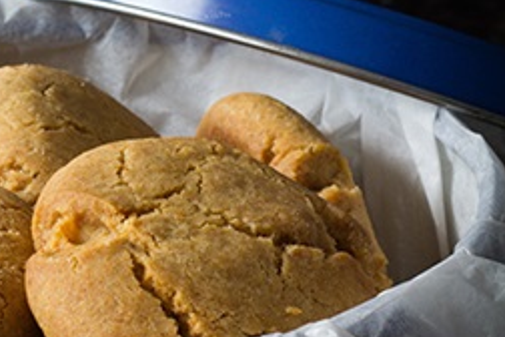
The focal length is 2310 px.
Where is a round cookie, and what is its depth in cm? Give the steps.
Position in the image: (183, 251)
Edge pixels: (35, 243), (367, 251)
Apparent span = sqrt((367 - 35)^2 + (251 - 243)^2) = 332 px
Physical span: about 7.8 cm
Distance from the camera = focal length * physical span / apparent span = 2310 * 7.8 / 332 = 54.3 cm
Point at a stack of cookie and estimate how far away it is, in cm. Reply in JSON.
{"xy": [55, 227], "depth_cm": 54.4}
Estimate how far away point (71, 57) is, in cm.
71.6
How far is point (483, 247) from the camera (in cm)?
55.6
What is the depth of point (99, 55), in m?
0.713
